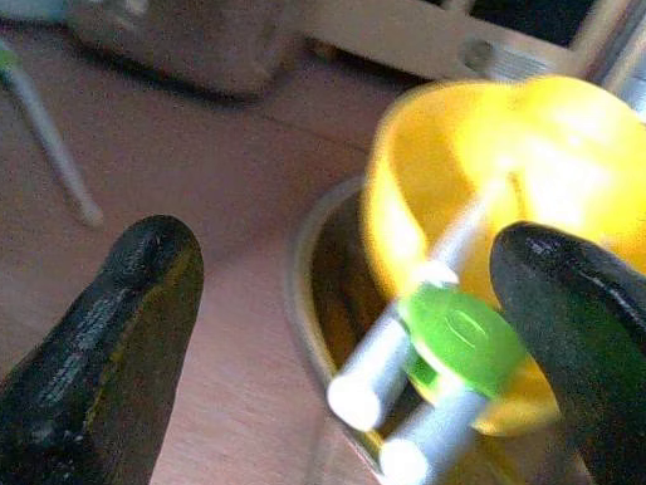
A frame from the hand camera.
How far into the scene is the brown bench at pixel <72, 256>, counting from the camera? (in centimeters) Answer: 16.4cm.
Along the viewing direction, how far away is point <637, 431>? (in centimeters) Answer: 6.5cm.
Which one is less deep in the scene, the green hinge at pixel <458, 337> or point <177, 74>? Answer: The green hinge at pixel <458, 337>.
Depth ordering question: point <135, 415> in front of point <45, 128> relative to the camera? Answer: Yes.
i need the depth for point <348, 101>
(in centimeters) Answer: 30.3cm.
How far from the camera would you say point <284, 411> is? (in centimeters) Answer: 14.2cm.
